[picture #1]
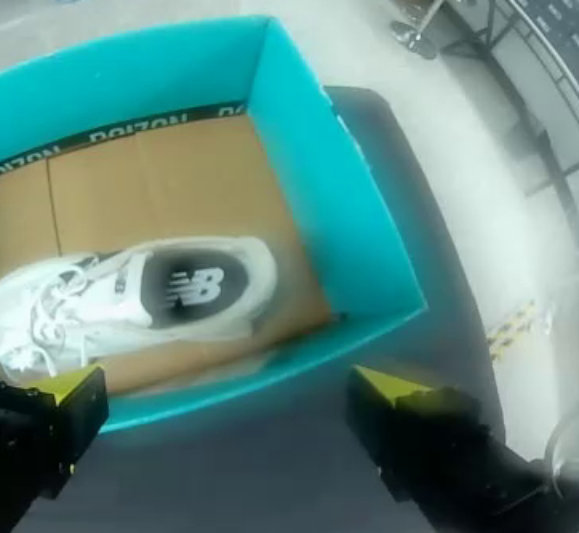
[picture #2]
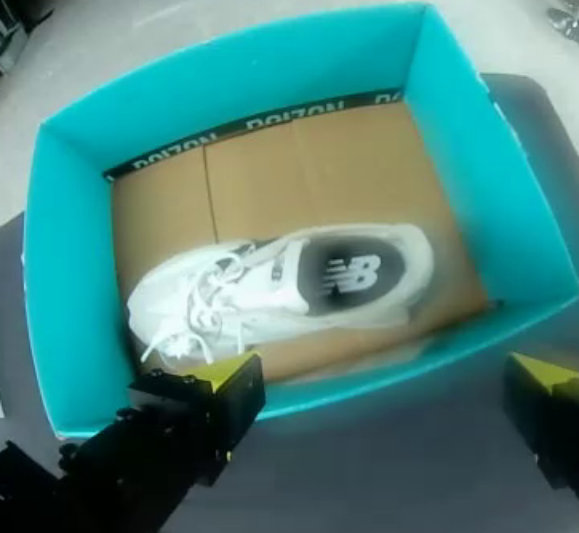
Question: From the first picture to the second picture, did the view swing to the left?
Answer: Yes

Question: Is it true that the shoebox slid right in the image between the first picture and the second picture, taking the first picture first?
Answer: Yes

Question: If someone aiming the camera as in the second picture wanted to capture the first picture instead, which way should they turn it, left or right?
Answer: Right

